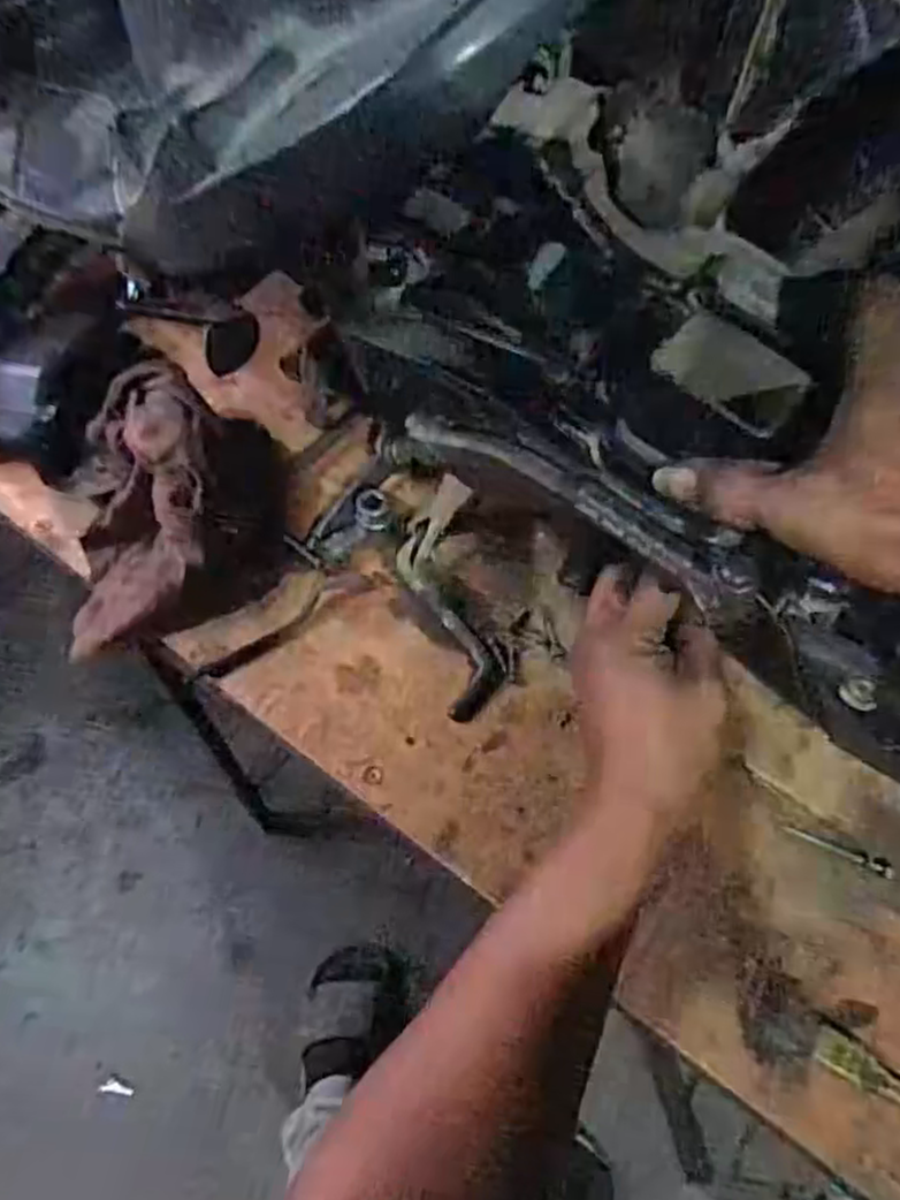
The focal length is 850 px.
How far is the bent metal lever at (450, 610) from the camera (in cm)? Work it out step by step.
Opposite edges: (434, 491), (481, 710)
Real size ≈ 18.4 cm
Size in the image = √((481 − 434)² + (710 − 491)²) = 224 px
Distance = focal length × real size ÷ size in the image = 850 × 18.4 ÷ 224 = 69.8 cm
